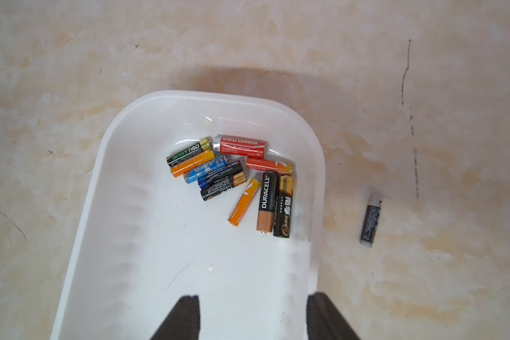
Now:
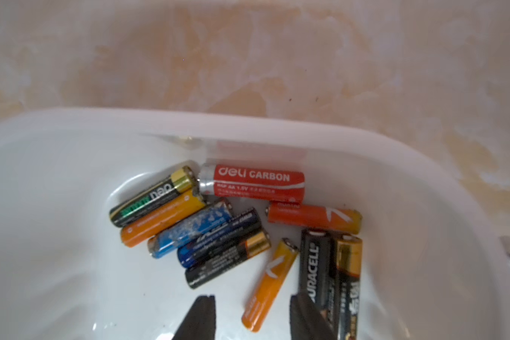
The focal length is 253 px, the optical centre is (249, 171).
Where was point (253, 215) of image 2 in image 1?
[238, 162]
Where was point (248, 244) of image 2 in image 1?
[235, 177]
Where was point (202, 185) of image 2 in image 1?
[214, 146]
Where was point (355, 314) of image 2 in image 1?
[287, 215]
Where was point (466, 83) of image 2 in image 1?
[352, 107]
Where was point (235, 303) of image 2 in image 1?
[226, 210]
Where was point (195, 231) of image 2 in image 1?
[208, 168]
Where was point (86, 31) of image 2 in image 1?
[167, 76]
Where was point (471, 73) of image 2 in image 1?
[355, 103]
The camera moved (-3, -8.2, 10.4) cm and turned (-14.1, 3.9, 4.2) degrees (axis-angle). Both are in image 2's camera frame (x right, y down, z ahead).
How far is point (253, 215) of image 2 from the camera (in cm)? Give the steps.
Match in image 1: (238, 162)
Lens distortion: small
With the camera's turn undone = (238, 162) rotated by (14.1, -3.9, -4.2) degrees = (217, 99)
Parallax in y = 99 − 215 = -116 px
Pixels from centre = 99 − 171 = -72 px
Depth = (focal length × move down − pixels from centre × move ahead) ÷ parallax = (253 × (-8.2) − (-72) × 10.4) ÷ (-116) = (-2074.6 − (-748.8)) ÷ (-116) = -1325.8 ÷ (-116) = 11.4 cm
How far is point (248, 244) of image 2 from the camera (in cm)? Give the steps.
Match in image 1: (235, 177)
Lens distortion: small
With the camera's turn undone = (235, 177) rotated by (14.1, -3.9, -4.2) degrees = (215, 115)
Parallax in y = 115 − 244 = -129 px
Pixels from centre = 115 − 171 = -56 px
Depth = (focal length × move down − pixels from centre × move ahead) ÷ parallax = (253 × (-8.2) − (-56) × 10.4) ÷ (-129) = (-2074.6 − (-582.4)) ÷ (-129) = -1492.2 ÷ (-129) = 11.6 cm
